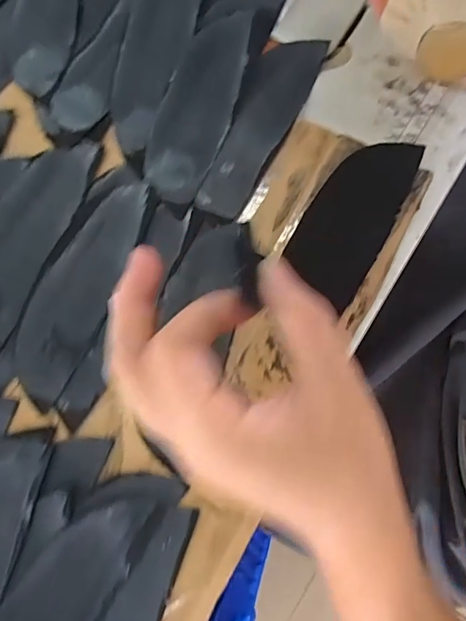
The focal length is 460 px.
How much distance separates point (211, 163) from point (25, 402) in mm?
182

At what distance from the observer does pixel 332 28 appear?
0.994 feet

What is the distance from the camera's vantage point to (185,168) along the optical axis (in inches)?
11.93

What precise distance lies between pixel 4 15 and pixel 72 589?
0.360m

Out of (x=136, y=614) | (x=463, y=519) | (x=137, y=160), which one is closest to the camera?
(x=136, y=614)

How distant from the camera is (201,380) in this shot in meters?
0.164

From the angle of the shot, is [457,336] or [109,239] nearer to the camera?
[109,239]

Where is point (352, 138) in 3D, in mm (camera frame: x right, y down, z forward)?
(80, -115, 289)

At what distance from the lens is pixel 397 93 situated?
0.961 ft

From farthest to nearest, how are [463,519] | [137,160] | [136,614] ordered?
1. [463,519]
2. [137,160]
3. [136,614]

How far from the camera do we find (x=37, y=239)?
0.313 metres

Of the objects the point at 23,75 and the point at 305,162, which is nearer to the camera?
the point at 305,162

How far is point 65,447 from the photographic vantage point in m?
0.293

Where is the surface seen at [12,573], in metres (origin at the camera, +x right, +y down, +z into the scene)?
(-0.114, 0.140, 0.285)

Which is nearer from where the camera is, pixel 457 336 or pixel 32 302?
pixel 32 302

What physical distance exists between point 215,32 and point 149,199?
0.124 m

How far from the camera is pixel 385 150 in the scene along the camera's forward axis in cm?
27.4

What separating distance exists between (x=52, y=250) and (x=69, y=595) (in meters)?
0.195

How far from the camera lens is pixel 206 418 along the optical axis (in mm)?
161

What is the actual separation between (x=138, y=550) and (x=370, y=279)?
20.3 cm

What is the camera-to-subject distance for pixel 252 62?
1.005 ft

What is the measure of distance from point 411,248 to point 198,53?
0.630ft

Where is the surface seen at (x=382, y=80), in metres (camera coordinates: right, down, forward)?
(0.104, -0.160, 0.296)
